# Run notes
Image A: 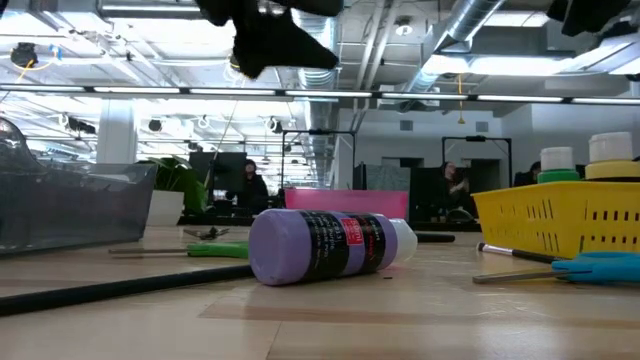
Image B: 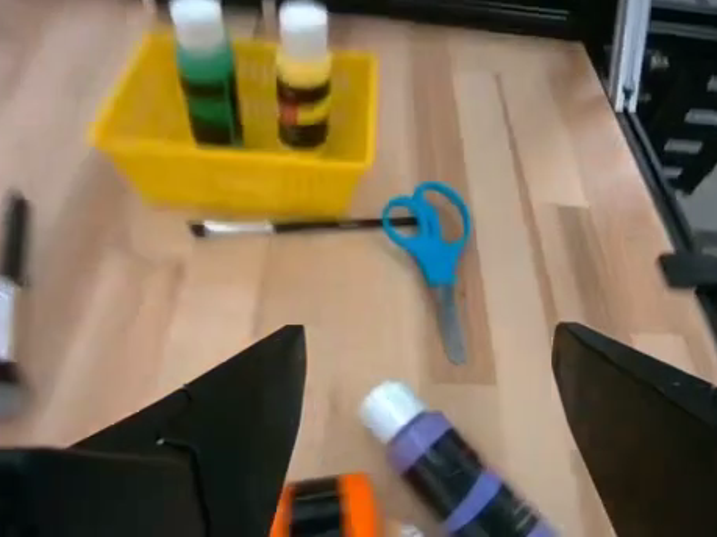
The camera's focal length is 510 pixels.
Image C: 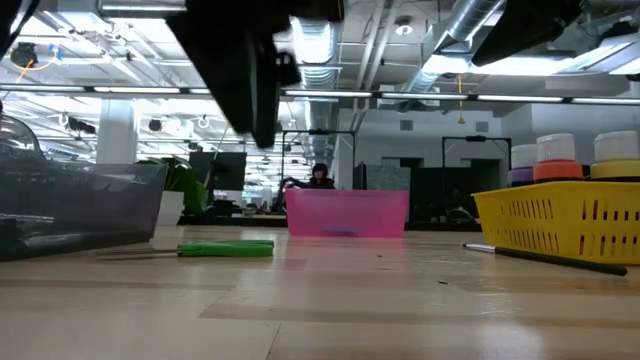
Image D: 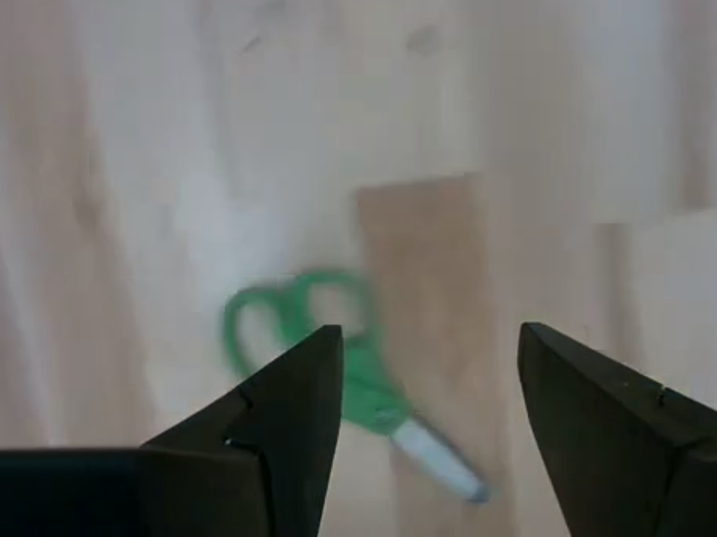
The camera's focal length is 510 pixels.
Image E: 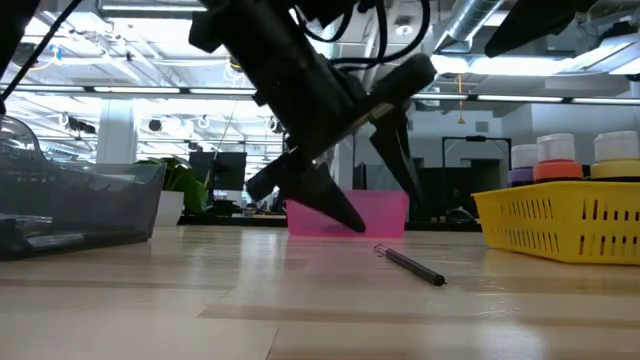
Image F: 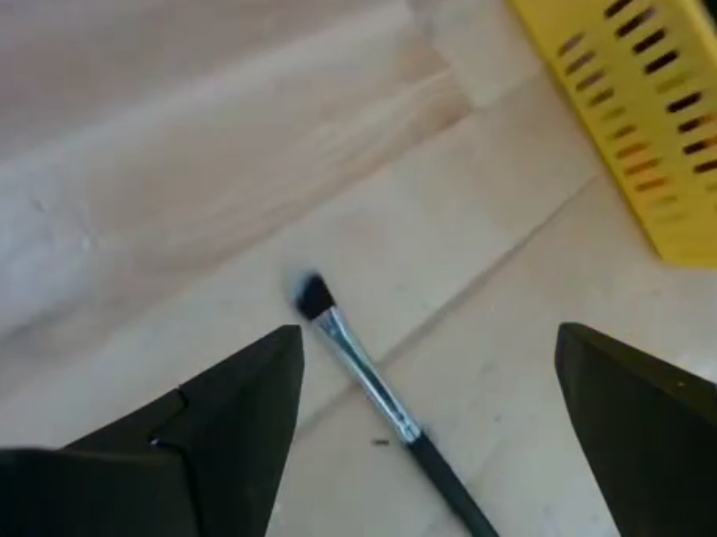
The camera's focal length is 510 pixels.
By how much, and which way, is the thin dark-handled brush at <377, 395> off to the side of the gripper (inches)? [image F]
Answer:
Left 0.6 inches
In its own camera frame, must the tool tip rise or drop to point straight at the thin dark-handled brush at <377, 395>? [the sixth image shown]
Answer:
Down
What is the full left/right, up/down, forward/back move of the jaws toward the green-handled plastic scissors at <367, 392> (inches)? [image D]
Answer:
Left 0.8 inches; down 2.3 inches; forward 2.7 inches
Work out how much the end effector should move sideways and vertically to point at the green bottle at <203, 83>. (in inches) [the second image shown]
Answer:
Left 4.8 inches; up 2.1 inches
